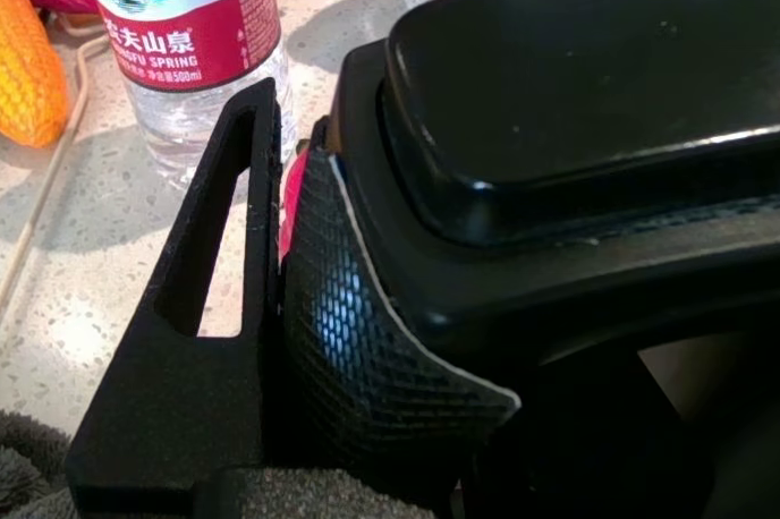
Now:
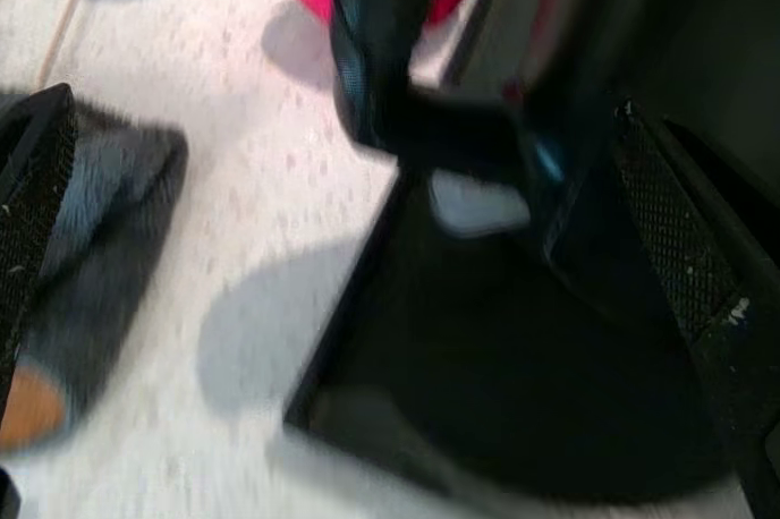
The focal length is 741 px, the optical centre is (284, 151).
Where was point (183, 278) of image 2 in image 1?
out of view
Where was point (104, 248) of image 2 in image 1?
out of view
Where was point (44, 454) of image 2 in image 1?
out of view
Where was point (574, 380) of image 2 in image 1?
out of view
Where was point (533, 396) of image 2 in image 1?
out of view
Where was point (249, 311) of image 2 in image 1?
out of view
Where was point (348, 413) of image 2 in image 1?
out of view
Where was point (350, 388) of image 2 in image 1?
out of view
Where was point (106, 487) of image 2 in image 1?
out of view
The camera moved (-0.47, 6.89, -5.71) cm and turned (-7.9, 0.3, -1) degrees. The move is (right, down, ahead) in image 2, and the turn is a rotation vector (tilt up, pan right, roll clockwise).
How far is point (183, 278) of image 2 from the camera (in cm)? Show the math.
Match in image 1: out of view, so can't triangulate
Depth: about 26.0 cm
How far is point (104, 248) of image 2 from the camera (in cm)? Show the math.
Match in image 1: out of view, so can't triangulate
Depth: about 25.0 cm
